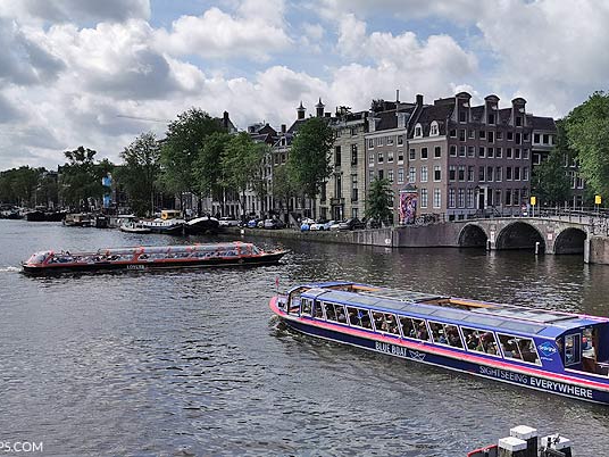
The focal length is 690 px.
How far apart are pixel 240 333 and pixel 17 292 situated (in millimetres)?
25169

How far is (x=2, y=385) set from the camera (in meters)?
29.8

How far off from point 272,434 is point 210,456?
248cm

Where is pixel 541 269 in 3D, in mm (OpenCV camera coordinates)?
(23090, 4047, 66535)

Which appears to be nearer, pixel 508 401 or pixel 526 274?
pixel 508 401

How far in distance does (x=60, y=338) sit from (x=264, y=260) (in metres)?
37.5

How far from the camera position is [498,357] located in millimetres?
28213

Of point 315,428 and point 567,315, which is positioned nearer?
point 315,428

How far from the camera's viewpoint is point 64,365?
108 feet

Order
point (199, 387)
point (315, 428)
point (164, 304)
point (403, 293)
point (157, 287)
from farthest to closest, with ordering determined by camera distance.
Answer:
point (157, 287), point (164, 304), point (403, 293), point (199, 387), point (315, 428)

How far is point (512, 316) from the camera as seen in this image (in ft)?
99.0

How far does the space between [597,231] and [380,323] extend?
1917 inches

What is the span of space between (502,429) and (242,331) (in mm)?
19193

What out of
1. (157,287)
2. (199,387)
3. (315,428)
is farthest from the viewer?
(157,287)

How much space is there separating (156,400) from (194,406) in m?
1.75

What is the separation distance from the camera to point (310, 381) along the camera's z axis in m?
29.6

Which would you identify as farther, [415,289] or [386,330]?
[415,289]

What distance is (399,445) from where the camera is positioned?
2239cm

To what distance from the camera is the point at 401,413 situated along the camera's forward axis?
25264mm

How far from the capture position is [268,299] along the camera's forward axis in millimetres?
50462

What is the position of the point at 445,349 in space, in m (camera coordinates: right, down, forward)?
(6.21, 5.32, 30.17)

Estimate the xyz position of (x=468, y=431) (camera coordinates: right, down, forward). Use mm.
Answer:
(5572, 6884, 23276)

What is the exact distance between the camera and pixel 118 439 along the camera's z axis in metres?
23.6
